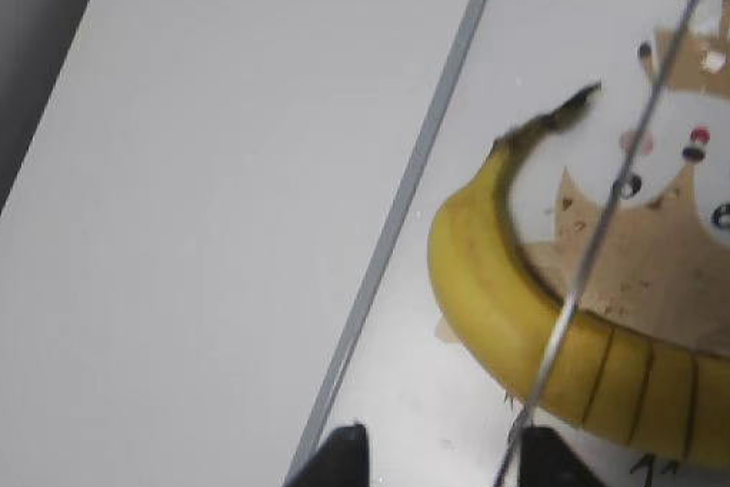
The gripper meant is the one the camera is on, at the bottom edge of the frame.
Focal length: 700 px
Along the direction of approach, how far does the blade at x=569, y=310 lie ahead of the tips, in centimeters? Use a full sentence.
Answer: The along-axis distance from the fingertips to the blade at x=569, y=310 works out to 13.1 cm.
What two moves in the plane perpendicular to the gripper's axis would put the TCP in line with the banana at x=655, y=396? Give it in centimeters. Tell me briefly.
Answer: Move 7.3 cm to the right and 4.3 cm down.
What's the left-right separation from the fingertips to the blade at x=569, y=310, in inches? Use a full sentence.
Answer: Measured left/right from the fingertips, the blade at x=569, y=310 sits 1.8 in to the right.
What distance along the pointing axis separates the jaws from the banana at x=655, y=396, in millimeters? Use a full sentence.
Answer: The forward offset of the banana at x=655, y=396 from the gripper's fingertips along the approach axis is 108 mm.
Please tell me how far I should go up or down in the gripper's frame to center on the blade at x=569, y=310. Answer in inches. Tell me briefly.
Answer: It's 0.8 in down in the gripper's frame.
